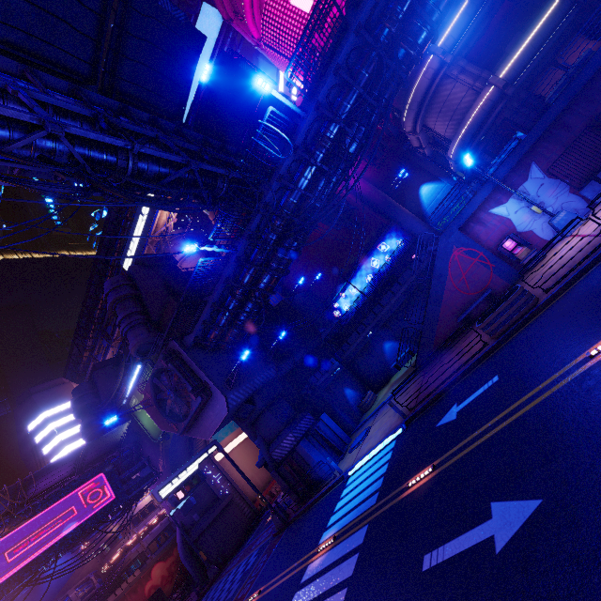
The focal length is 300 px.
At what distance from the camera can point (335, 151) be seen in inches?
585

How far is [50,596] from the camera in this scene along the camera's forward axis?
42.3m

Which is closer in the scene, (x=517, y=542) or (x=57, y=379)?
(x=517, y=542)

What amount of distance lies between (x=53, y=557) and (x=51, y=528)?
2079 mm

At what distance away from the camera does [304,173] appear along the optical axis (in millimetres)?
15141

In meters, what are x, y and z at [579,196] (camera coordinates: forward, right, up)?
(14.87, 13.82, 5.13)

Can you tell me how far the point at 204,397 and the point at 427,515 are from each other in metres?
14.1

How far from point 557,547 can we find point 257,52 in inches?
2172

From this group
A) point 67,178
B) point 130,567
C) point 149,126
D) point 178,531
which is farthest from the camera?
point 130,567

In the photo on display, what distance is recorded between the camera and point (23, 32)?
10.3 m

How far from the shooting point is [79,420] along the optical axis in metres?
53.4

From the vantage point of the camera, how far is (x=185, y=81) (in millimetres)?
15398

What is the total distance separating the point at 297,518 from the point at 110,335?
54005mm

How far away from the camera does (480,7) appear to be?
19.4 m

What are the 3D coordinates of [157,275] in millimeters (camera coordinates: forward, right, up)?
(31500, -15012, 2609)

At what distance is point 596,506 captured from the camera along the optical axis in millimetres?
4293

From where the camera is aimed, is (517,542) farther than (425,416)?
No

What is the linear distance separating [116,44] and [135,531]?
58.7 m

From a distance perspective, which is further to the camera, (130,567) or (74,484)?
(130,567)

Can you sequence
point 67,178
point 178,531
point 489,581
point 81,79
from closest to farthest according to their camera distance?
1. point 489,581
2. point 67,178
3. point 81,79
4. point 178,531

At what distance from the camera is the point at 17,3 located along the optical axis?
979cm

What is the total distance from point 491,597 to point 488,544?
2.99 ft

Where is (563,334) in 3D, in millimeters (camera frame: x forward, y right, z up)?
(8547, 7492, -975)
